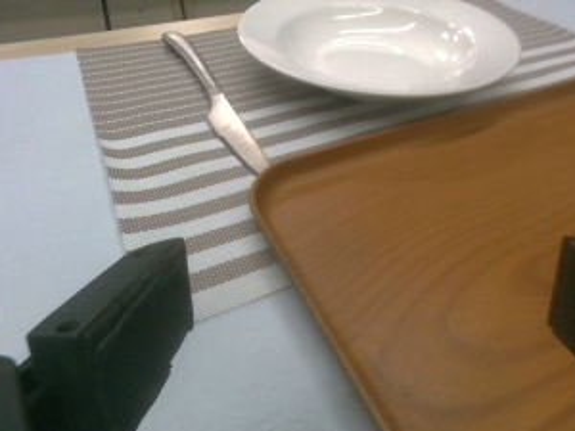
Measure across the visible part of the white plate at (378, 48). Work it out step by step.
Actual size ≈ 19.4 cm
Edges: (248, 49), (518, 49)
Size in pixels = 518 - 248 = 270 px
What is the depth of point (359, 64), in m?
0.335
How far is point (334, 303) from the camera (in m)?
0.179
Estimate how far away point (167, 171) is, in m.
0.238
